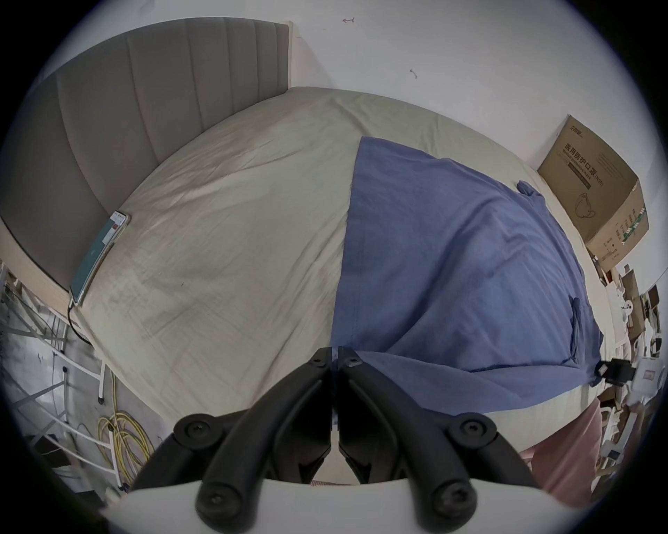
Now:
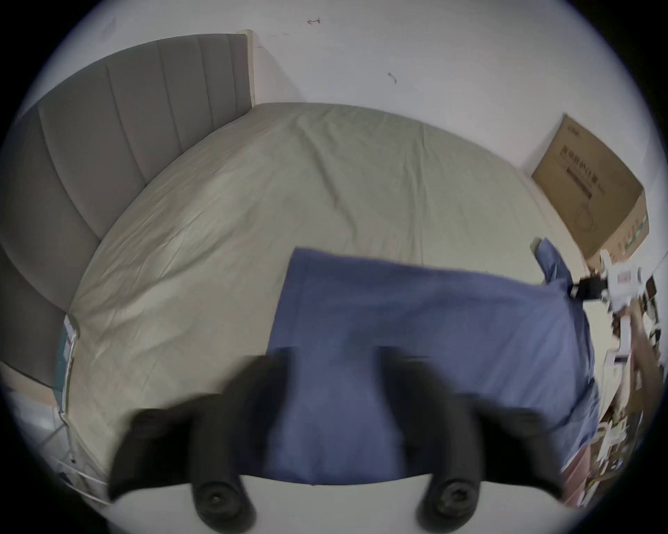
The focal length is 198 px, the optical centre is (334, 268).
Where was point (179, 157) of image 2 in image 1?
[232, 115]
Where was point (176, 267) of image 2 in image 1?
[254, 165]
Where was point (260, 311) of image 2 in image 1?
[328, 185]
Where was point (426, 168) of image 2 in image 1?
[438, 140]
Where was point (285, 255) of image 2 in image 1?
[343, 163]
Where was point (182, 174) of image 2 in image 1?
[242, 123]
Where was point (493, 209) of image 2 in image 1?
[492, 174]
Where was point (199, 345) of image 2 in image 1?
[277, 200]
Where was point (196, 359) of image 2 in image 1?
[273, 208]
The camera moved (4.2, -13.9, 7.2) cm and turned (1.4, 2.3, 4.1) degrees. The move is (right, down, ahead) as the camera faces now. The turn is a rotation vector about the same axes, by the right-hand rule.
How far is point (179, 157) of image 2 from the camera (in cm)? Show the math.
Match in image 1: (232, 115)
Lens distortion: too large to triangulate
Depth by eye ~ 34.3 cm
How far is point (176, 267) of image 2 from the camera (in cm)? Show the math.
Match in image 1: (254, 165)
Lens distortion: too large to triangulate
Depth by eye ~ 18.3 cm
